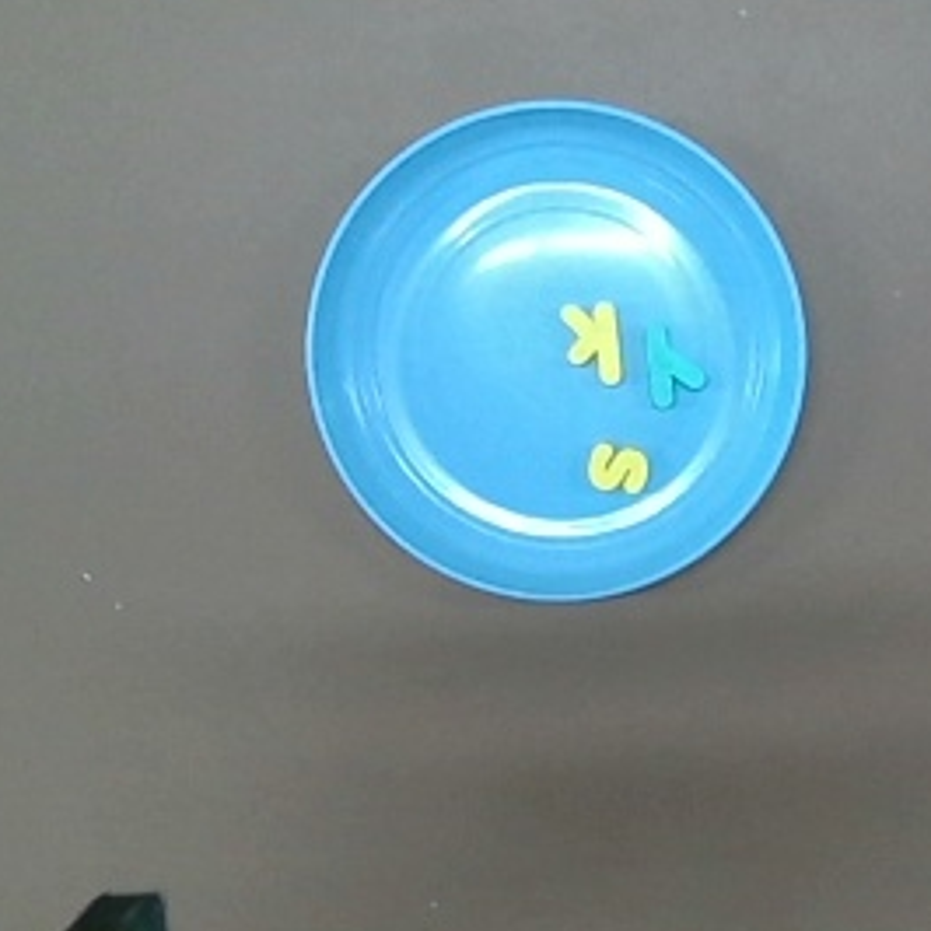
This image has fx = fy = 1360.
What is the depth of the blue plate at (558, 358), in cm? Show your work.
True size: about 19.7 cm
Edge pixels: (445, 128), (667, 572)
Size in the image = sqrt((667 - 445)^2 + (572 - 128)^2) = 496 px
Depth = focal length * true size / size in the image = 1360 * 19.7 / 496 = 54.0 cm
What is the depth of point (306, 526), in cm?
56.6
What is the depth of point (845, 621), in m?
0.563
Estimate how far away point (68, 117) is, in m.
0.556
